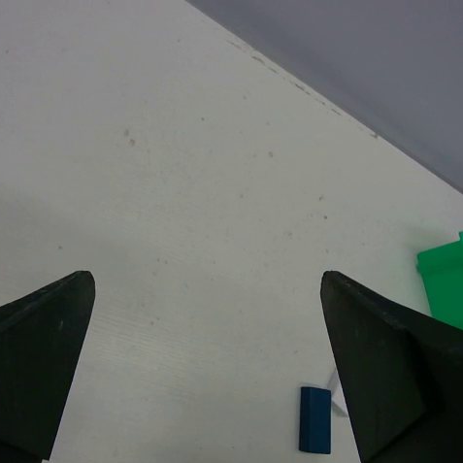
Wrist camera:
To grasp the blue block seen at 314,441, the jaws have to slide right.
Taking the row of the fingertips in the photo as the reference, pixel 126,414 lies below it.
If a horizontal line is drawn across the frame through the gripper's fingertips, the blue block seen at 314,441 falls below it.
